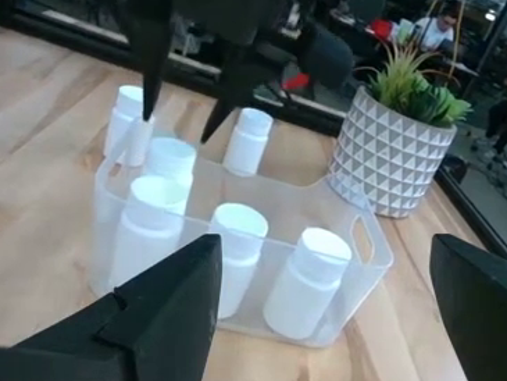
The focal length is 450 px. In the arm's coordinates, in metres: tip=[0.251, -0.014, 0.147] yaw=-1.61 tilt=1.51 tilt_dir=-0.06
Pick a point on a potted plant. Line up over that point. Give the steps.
Potted plant: at (406, 111)
Spot straight below the gripper: below the picture
Error right in the picture ~ 0.138 m
Error up in the picture ~ 0.422 m
Picture right, in the arm's axes = (cos(yaw), sin(yaw)) = (cos(-1.61), sin(-1.61)) = (-0.039, -0.999)
Picture up, in the arm's axes = (-sin(yaw), cos(yaw)) = (0.999, -0.039)
Move = error right * picture right + error up * picture up = 0.138 * (-0.039, -0.999) + 0.422 * (0.999, -0.039) = (0.416, -0.154) m
Goal = tip + move = (0.251, -0.014) + (0.416, -0.154) = (0.667, -0.168) m
Length of the move = sqrt(0.416**2 + (-0.154)**2) = 0.444 m
Lined up before the move (within 0.02 m)? 0.444 >= 0.02, so no
